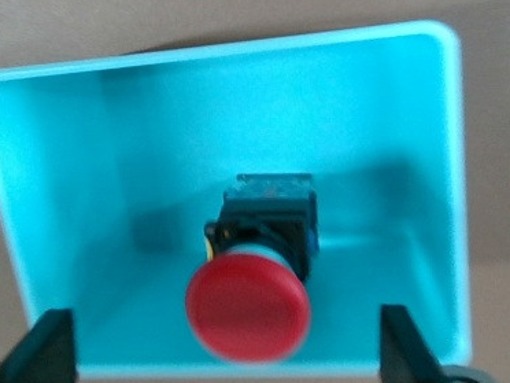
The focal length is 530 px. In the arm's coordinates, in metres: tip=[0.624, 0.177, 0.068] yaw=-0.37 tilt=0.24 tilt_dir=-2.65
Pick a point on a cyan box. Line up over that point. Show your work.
Cyan box: at (81, 183)
Going straight down, the gripper lands at: (230, 321)
Gap right in the picture ~ -0.065 m
Gap up in the picture ~ 0.029 m
Picture right, in the arm's axes = (cos(yaw), sin(yaw)) = (cos(-0.37), sin(-0.37)) = (0.932, -0.362)
Picture up, in the arm's axes = (-sin(yaw), cos(yaw)) = (0.362, 0.932)
Move = gap right * picture right + gap up * picture up = -0.065 * (0.932, -0.362) + 0.029 * (0.362, 0.932) = (-0.050, 0.051) m
Goal = tip + move = (0.624, 0.177) + (-0.050, 0.051) = (0.574, 0.228) m
Length of the move = sqrt((-0.050)**2 + 0.051**2) = 0.071 m
Lined up before moving (within 0.02 m)? 0.071 >= 0.02, so no
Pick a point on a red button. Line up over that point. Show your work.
Red button: at (247, 299)
Going straight down, the gripper lands at: (230, 321)
Gap right in the picture ~ 0.006 m
Gap up in the picture ~ 0.011 m
Picture right, in the arm's axes = (cos(yaw), sin(yaw)) = (cos(-0.37), sin(-0.37)) = (0.932, -0.362)
Picture up, in the arm's axes = (-sin(yaw), cos(yaw)) = (0.362, 0.932)
Move = gap right * picture right + gap up * picture up = 0.006 * (0.932, -0.362) + 0.011 * (0.362, 0.932) = (0.010, 0.008) m
Goal = tip + move = (0.624, 0.177) + (0.010, 0.008) = (0.634, 0.185) m
Length of the move = sqrt(0.010**2 + 0.008**2) = 0.013 m
Lined up before moving (within 0.02 m)? 0.013 < 0.02, so yes
